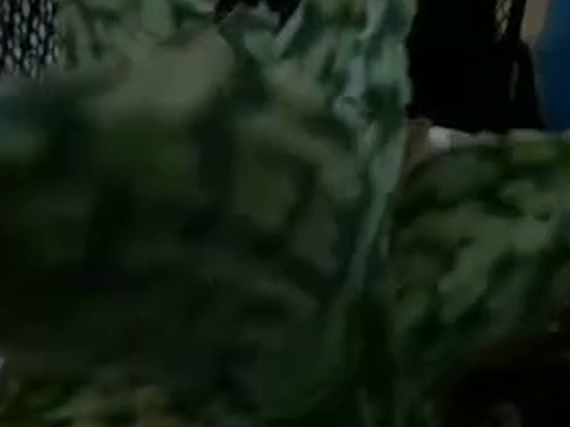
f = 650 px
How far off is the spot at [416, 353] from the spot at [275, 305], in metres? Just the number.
0.019
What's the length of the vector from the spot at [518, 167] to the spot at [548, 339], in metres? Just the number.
0.022
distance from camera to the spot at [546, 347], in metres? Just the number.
0.081
